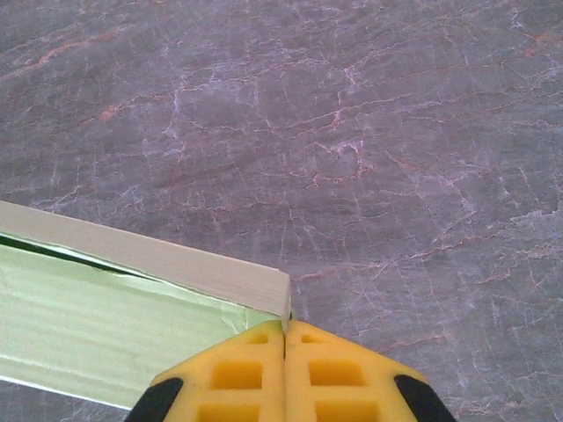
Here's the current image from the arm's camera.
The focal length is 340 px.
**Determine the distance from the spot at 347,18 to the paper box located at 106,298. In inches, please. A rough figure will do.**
Close to 12 inches.

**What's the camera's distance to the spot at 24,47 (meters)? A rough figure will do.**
Maybe 0.35 meters.

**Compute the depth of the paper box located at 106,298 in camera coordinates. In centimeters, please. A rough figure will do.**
Looks like 11 centimeters.

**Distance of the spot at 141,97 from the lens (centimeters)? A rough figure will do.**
30 centimeters, roughly.

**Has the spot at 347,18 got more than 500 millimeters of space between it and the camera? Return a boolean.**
False

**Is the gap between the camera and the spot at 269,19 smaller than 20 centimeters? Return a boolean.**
False

